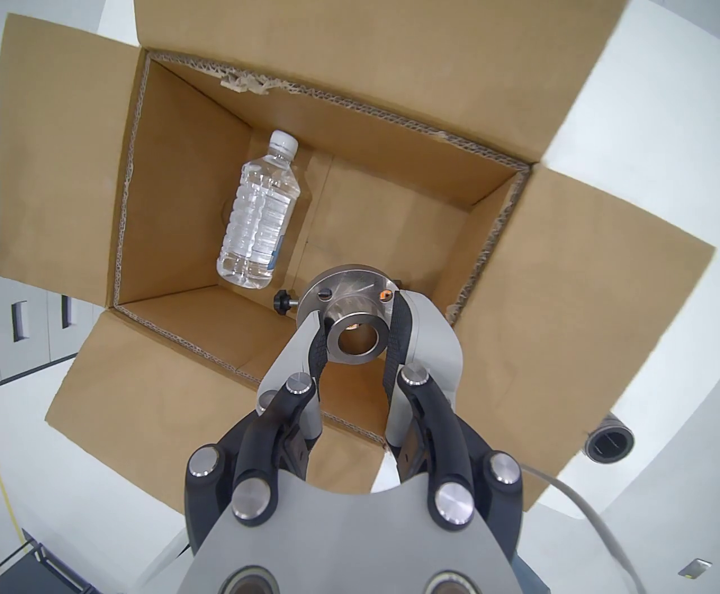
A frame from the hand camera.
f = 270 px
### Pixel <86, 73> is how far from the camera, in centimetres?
Around 19.6 cm.

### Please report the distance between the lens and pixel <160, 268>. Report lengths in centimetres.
Around 29.2 cm.

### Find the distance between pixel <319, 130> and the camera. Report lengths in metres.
Around 0.253 m.

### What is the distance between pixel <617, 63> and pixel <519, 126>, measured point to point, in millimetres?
Around 262 mm.

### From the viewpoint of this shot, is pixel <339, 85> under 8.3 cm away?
No.

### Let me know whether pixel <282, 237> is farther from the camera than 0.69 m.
No.

